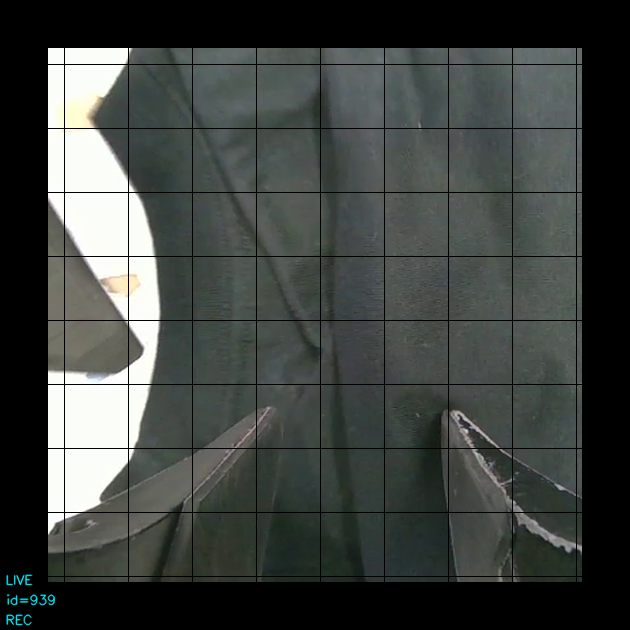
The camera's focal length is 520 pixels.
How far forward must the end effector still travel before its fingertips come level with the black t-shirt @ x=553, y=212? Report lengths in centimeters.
About 5.3 cm along the axis.

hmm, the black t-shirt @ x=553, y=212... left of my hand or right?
Right.

